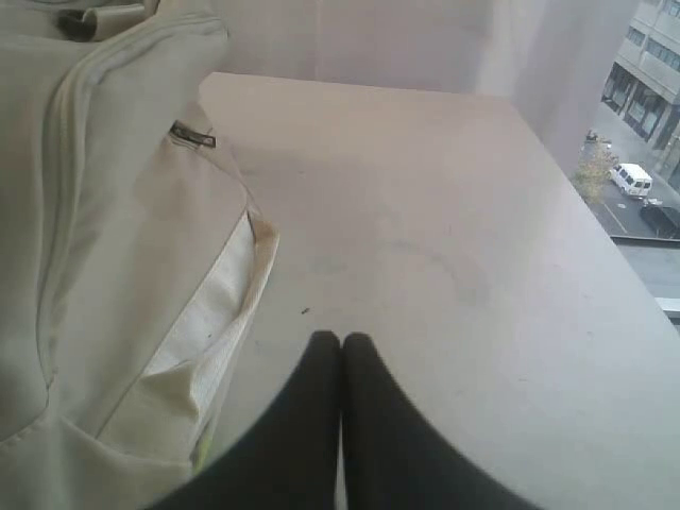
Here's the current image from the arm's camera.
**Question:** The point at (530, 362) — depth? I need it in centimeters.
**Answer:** 34

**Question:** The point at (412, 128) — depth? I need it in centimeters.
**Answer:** 63

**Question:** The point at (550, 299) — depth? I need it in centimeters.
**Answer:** 39

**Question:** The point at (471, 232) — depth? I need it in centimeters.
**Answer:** 46

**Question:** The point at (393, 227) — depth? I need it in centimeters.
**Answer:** 45

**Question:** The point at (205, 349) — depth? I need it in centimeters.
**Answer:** 30

